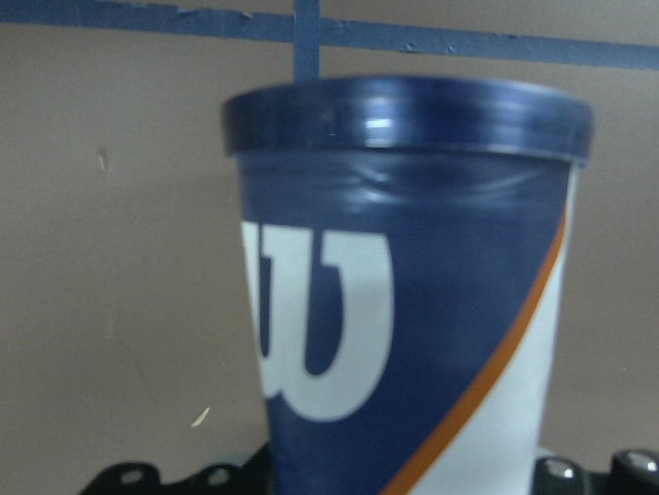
Which of the two, pixel (224, 465) or pixel (389, 454), is further from the camera?
a: pixel (224, 465)
b: pixel (389, 454)

b

What distance is pixel (594, 42) from the camera at?
a: 195 millimeters
b: 344 millimeters

a

Let me know the depth of pixel (273, 146).
a: 244 millimeters
b: 171 millimeters

b

Let me know the depth of pixel (283, 98).
a: 174 millimeters
b: 299 millimeters

a

From pixel (594, 42), how far is pixel (224, 465)?
a: 207 millimeters
b: 56 millimeters
c: 108 millimeters

a

distance from camera to pixel (275, 143)?
a: 318 millimeters
b: 171 millimeters
c: 1099 millimeters
d: 591 millimeters

b

